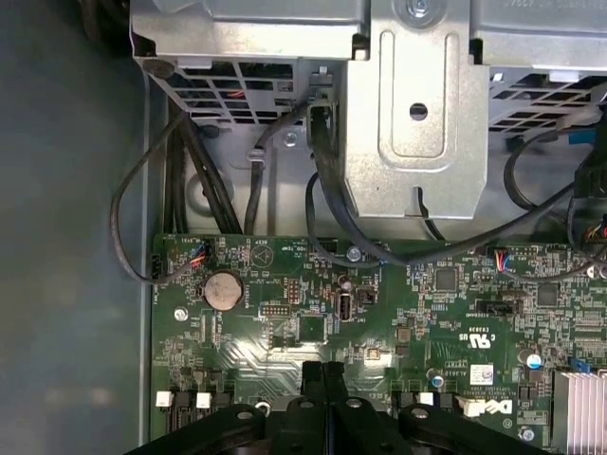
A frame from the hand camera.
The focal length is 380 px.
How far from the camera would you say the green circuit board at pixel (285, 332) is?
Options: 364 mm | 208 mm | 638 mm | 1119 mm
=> 208 mm
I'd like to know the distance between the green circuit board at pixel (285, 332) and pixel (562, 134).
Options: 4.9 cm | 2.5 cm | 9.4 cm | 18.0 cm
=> 18.0 cm
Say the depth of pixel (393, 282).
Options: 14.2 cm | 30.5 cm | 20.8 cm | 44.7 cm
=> 20.8 cm
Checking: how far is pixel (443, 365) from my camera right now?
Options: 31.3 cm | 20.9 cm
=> 20.9 cm
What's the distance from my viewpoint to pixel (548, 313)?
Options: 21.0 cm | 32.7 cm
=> 21.0 cm
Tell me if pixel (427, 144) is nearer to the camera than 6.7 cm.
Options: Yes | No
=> No
